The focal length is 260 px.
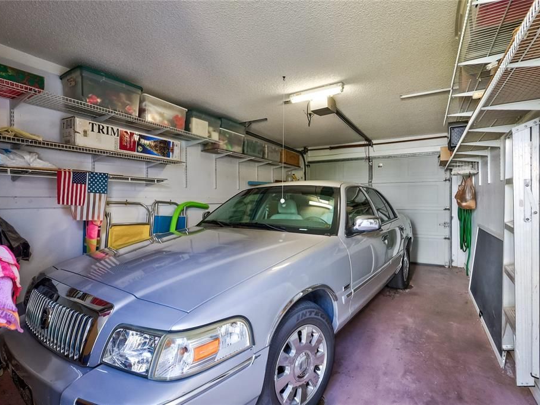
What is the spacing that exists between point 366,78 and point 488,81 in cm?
108

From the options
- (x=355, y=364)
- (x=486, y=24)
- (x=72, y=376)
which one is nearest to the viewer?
(x=72, y=376)

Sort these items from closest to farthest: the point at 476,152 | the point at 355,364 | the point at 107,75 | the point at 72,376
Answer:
the point at 72,376
the point at 355,364
the point at 107,75
the point at 476,152

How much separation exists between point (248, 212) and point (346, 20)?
1743mm

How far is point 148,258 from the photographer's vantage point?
1.58 metres

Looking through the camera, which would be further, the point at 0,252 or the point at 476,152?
the point at 476,152

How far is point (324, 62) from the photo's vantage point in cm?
253

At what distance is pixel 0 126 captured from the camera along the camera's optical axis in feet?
7.38

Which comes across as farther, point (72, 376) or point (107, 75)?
point (107, 75)

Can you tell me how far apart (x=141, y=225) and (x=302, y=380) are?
2.65m

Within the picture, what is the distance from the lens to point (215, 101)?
3558 mm

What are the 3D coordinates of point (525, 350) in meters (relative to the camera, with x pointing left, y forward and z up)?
(-1.71, 1.78, -1.00)

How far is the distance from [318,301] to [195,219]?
2.86 m

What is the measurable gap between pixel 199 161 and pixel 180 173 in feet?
1.50

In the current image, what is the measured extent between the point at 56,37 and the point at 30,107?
2.47ft

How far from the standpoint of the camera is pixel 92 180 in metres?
2.69

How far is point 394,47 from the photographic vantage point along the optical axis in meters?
2.27

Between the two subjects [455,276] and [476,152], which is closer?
[476,152]

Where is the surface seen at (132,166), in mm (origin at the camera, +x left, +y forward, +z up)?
(1761, 3336, 460)

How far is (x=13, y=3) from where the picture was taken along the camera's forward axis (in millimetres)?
1750

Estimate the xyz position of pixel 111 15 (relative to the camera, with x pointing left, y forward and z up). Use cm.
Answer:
(115, 188, 135)

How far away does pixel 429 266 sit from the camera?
550cm

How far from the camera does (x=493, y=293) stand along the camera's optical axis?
258 cm
